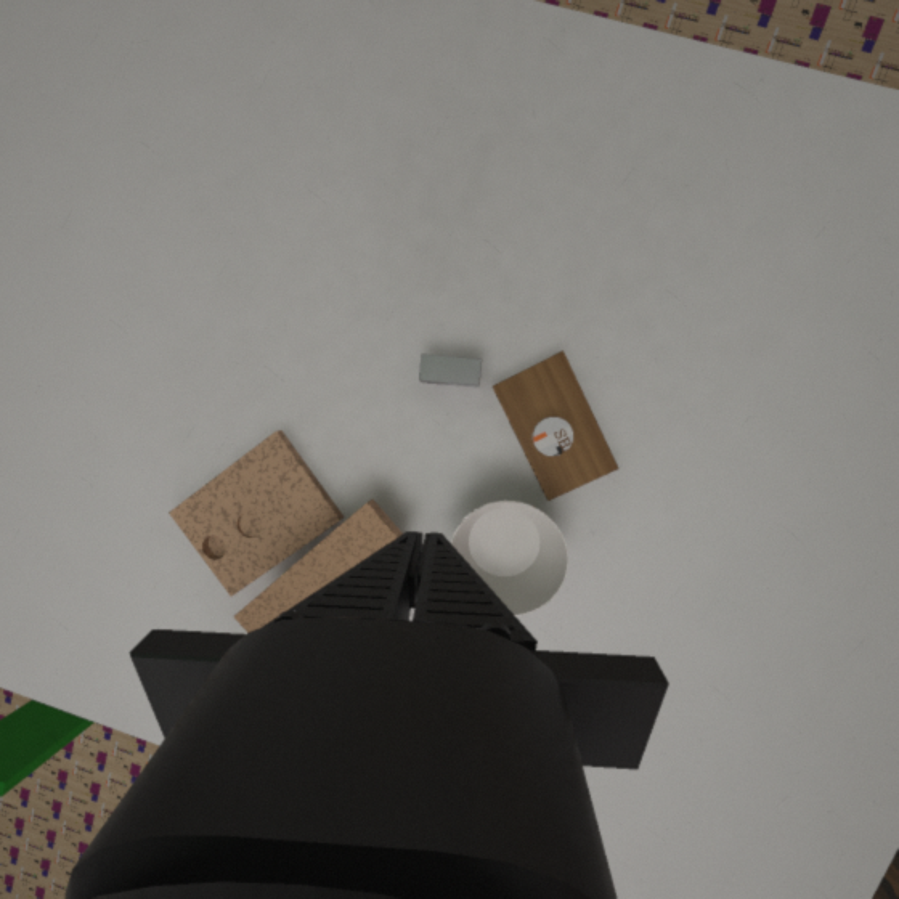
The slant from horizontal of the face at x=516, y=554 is 0 degrees.
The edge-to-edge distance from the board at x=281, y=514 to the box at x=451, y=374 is 5.7 in.
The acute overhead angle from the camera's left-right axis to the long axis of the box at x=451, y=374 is 5 degrees.
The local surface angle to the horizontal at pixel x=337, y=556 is 13 degrees.
